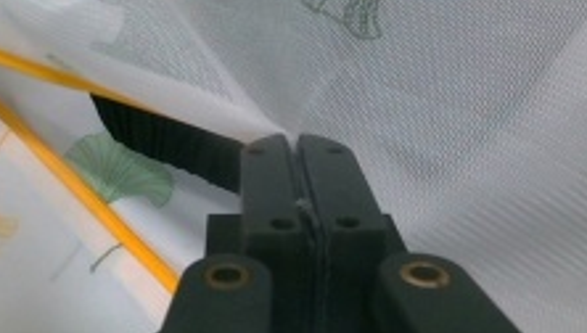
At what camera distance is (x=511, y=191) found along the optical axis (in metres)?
0.177

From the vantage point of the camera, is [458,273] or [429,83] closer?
[458,273]

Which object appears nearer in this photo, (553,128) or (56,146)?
(553,128)

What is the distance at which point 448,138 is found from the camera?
190 mm

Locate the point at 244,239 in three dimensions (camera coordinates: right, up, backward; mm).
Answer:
(-7, -10, -81)

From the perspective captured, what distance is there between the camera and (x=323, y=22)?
0.220m

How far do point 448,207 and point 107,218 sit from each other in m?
0.119

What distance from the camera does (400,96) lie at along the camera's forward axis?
20.1cm

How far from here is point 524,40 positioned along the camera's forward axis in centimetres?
20.0

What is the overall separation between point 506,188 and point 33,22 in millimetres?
162

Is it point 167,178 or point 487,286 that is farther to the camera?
point 167,178

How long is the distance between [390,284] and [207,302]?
2.2cm

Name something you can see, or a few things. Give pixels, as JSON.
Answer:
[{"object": "mesh", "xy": [300, 80]}]

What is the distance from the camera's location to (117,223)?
8.07 inches

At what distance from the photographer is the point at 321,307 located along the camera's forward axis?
3.25 inches

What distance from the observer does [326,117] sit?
20.5cm

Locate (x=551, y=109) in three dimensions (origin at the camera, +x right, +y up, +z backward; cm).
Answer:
(8.0, 1.8, -18.6)
